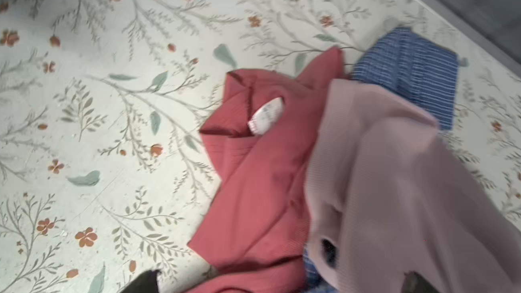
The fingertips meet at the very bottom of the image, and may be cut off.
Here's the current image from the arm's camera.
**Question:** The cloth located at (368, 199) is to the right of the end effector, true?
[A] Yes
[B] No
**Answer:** [A] Yes

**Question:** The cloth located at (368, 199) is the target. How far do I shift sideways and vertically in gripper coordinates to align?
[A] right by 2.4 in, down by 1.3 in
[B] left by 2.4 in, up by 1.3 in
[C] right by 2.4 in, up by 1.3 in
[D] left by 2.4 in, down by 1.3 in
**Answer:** [A] right by 2.4 in, down by 1.3 in

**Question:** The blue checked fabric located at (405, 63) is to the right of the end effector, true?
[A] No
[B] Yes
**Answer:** [B] Yes

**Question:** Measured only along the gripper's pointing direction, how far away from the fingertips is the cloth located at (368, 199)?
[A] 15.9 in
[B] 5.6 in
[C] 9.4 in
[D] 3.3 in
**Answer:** [D] 3.3 in

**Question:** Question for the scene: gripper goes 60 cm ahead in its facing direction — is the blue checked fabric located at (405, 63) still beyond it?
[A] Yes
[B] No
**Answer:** [B] No

